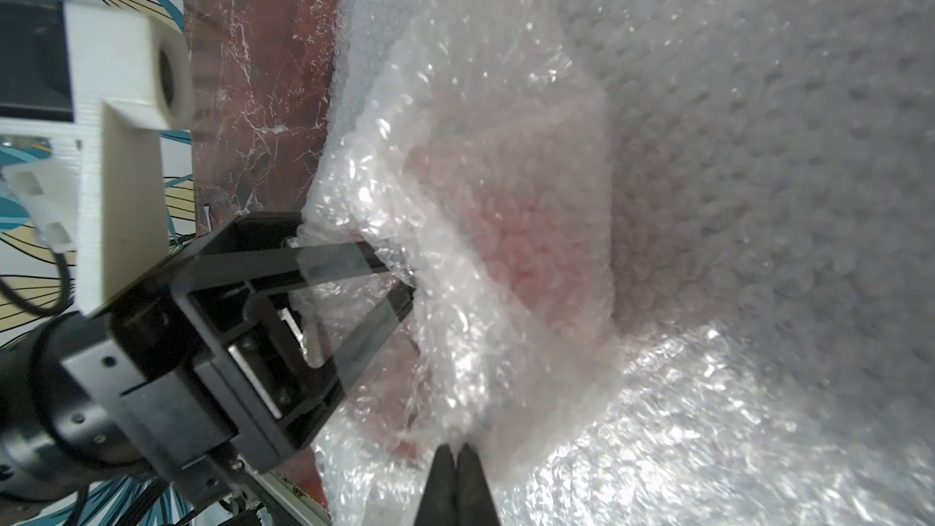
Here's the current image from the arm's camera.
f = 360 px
Counting only the direction the gripper points, the bubble wrap sheet located at (772,66) is ahead of the jaw tips by 0.067 metres.
Before approaching the bubble wrap sheet located at (772,66), the arm must first move 0.101 metres right and 0.087 metres up.
